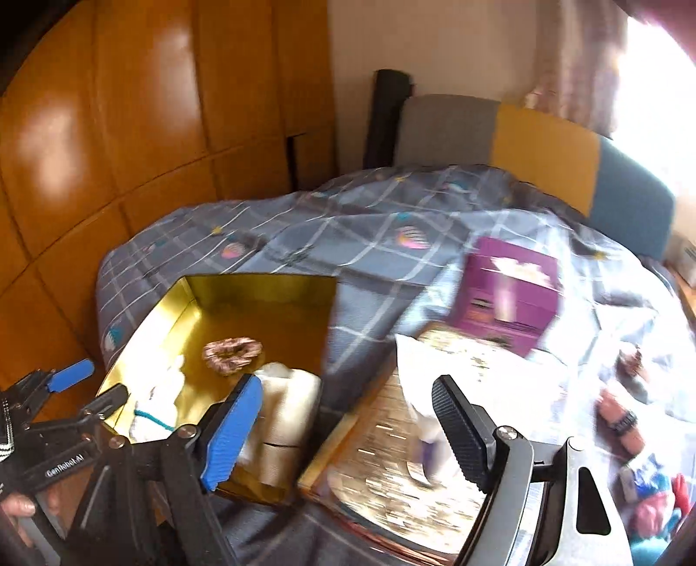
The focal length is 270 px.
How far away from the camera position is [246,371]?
301mm

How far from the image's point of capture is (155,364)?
31.4 centimetres

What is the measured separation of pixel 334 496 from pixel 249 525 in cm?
13.3

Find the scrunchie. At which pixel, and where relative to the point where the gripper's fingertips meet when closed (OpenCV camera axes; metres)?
(232,355), offset (-0.140, 0.027, 0.178)

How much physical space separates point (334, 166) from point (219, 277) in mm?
1221

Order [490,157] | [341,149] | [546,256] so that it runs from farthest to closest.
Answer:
[341,149], [490,157], [546,256]

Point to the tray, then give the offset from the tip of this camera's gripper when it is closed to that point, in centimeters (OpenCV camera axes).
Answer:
(143, 331), offset (-29.2, 0.3, 17.5)

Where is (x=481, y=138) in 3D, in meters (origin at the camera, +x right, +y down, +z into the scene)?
(0.459, -0.560, 0.691)

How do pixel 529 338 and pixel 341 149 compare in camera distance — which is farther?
pixel 341 149

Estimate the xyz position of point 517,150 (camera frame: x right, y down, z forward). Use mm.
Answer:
(560, -501, 630)

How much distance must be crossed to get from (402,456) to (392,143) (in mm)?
1128

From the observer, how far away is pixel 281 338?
33.9cm

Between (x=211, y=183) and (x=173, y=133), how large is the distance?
26.7 cm

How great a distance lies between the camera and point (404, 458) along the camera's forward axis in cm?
12.7

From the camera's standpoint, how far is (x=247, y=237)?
53.9cm

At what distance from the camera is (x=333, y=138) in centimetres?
125.7

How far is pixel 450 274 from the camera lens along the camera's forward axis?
0.404 meters

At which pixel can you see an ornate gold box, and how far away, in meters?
[391, 453], 0.130 meters

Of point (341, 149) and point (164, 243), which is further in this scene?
point (341, 149)

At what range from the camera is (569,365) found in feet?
0.875
